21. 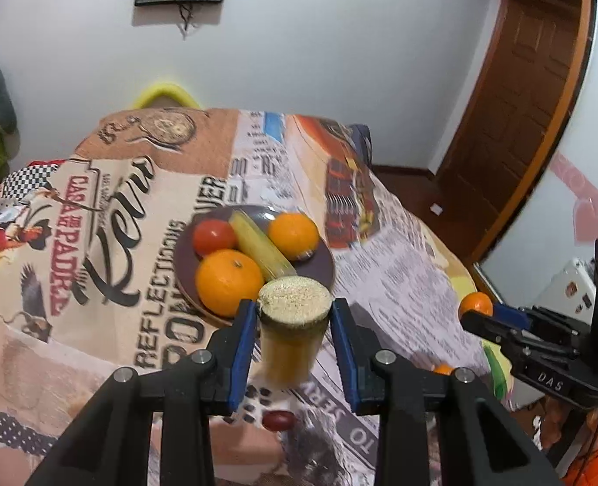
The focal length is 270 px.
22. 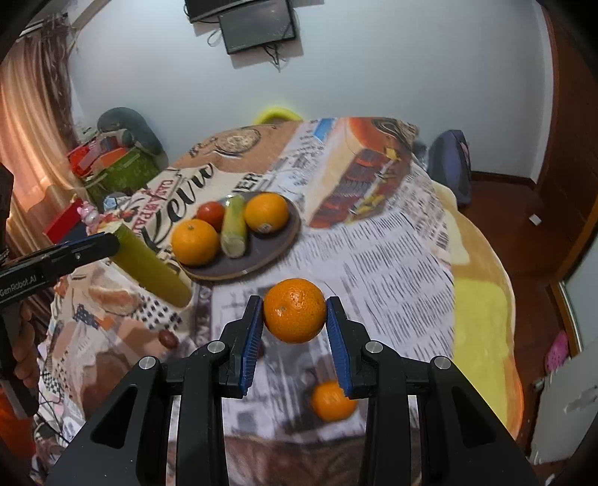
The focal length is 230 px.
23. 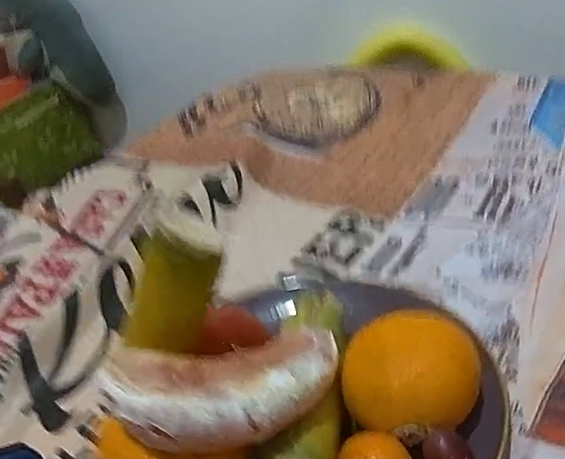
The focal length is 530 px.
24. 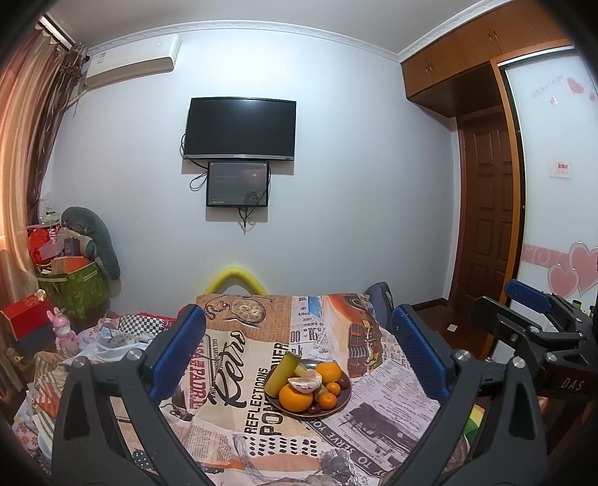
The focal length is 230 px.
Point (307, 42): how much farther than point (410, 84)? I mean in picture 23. around 0.759 m
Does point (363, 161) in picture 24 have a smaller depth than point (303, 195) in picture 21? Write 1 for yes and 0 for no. 0
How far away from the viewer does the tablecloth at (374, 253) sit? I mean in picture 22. around 0.275 m
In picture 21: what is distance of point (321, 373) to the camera around 0.239 m
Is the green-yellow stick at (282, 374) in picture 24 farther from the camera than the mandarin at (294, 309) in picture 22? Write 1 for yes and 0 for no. 1
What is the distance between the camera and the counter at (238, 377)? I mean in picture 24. around 0.460 m
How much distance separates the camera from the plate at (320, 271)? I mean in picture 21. around 0.327 m
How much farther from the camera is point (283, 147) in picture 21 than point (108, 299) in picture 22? 0.279 m
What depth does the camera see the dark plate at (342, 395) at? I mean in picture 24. around 0.411 m
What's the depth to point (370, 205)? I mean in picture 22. around 0.340 m
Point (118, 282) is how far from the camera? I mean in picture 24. around 1.287 m
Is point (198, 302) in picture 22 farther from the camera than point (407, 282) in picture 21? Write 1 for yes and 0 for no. 0
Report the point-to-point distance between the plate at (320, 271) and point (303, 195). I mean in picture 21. around 0.163 m
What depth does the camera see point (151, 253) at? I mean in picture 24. around 1.341 m
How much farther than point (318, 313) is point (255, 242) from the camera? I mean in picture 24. around 0.749 m
